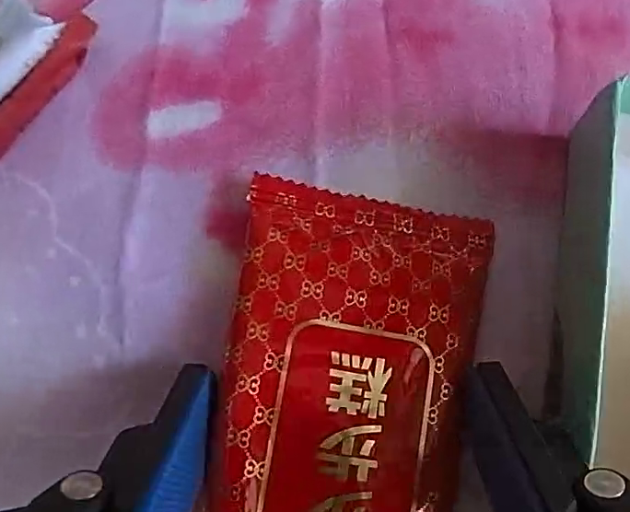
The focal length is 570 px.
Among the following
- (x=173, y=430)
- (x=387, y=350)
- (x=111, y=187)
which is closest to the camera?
(x=173, y=430)

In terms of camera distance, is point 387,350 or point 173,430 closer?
point 173,430

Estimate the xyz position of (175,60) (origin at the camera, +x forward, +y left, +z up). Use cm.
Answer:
(14.5, 3.8, 5.3)

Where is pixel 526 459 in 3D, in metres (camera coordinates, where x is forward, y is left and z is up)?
(0.084, -0.034, -0.033)

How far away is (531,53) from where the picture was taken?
14.4 centimetres

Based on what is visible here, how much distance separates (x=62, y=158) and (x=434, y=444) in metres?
0.12

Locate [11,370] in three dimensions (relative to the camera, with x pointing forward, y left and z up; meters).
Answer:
(0.123, 0.075, -0.029)

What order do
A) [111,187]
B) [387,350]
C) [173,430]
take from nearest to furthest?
[173,430] < [387,350] < [111,187]

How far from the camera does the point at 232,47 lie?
0.15 metres

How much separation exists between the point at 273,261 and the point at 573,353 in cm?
6.8

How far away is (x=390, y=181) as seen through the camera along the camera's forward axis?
0.444ft

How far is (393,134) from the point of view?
0.14 meters

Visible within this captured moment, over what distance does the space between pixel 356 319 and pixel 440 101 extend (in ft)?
0.20

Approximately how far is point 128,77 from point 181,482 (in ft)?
0.35

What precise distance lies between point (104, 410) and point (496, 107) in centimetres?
12.4

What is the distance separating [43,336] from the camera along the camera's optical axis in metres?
0.13

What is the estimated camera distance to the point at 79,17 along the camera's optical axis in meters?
0.13

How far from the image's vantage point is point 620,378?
0.392 feet

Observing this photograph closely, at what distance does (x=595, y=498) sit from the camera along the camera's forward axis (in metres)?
0.07

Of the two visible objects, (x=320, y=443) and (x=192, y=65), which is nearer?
(x=320, y=443)

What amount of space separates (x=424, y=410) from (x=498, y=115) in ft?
0.26

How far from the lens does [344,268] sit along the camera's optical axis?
4.82 inches

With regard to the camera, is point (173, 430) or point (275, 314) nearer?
point (173, 430)
